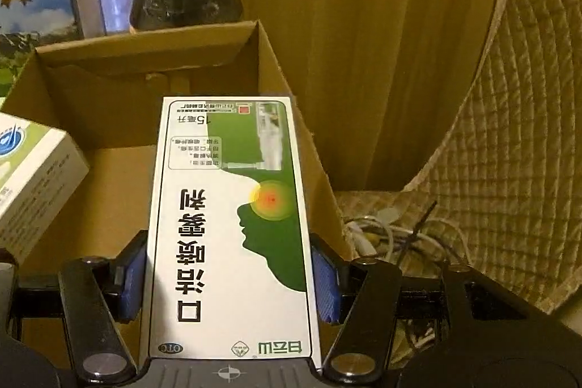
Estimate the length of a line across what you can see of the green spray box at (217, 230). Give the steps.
Actual span ≈ 4.9 cm
Edges: (148, 231), (308, 230)
Span in the image = sqrt((308 - 148)^2 + (231 - 230)^2) = 160 px
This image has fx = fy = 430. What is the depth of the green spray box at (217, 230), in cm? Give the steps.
Depth = focal length * actual span / span in the image = 430 * 4.9 / 160 = 13.2 cm
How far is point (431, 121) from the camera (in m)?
0.844
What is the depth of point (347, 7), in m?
0.668
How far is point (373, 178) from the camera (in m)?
0.934
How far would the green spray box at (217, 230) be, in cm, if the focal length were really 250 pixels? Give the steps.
Depth = focal length * actual span / span in the image = 250 * 4.9 / 160 = 7.7 cm
